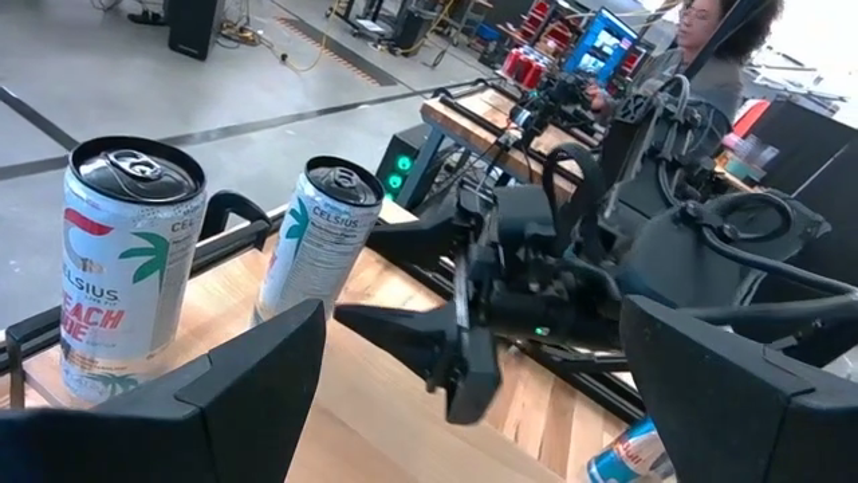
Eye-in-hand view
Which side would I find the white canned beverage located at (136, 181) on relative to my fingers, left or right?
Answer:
From what I can see, left.
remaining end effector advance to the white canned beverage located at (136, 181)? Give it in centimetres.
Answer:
Still 10 cm.
